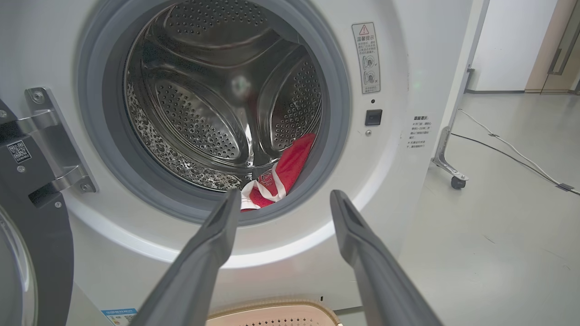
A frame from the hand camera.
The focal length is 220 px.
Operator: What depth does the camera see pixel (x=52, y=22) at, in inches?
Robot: 8.4
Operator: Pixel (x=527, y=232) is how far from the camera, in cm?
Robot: 74.8
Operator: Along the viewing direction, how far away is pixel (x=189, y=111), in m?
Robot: 0.623
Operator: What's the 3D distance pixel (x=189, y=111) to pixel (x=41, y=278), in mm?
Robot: 485
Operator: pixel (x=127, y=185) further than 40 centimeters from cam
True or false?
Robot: False.
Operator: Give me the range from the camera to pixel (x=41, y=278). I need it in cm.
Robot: 21.9
